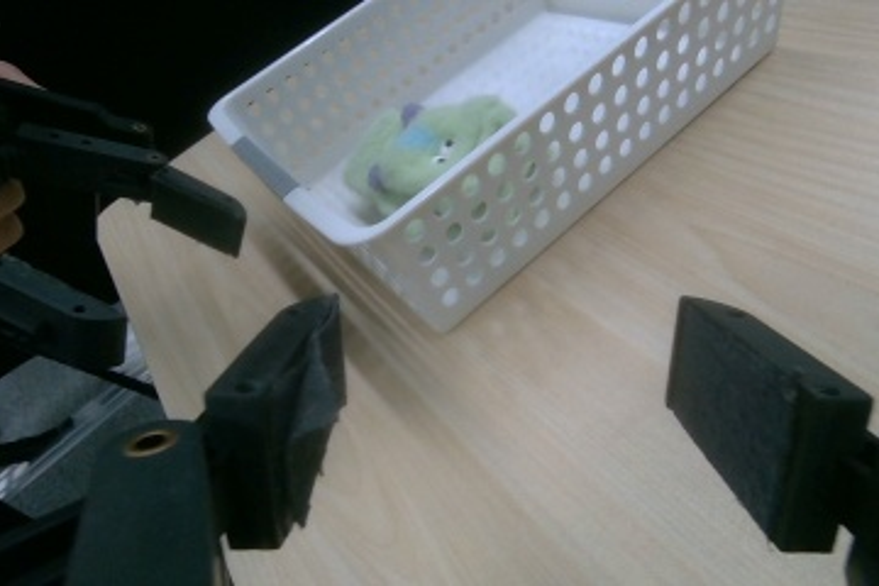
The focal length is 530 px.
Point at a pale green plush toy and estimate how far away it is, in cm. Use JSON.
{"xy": [418, 140], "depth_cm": 29.1}
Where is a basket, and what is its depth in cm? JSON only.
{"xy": [604, 67], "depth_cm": 22.8}
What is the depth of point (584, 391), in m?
0.222
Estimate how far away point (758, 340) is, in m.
0.078
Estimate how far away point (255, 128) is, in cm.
35.2
